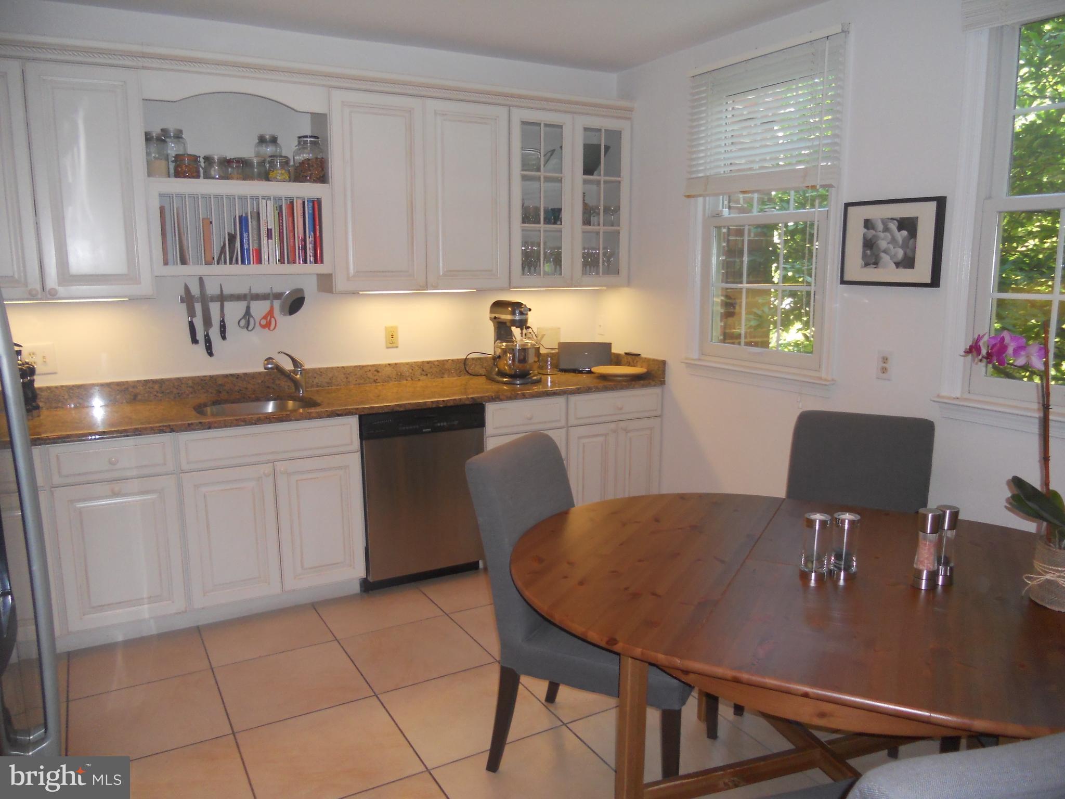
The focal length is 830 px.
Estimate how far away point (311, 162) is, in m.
3.680
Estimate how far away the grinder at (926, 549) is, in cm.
208.8
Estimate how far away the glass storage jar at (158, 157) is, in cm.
342.8
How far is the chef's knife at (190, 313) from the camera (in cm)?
379.7
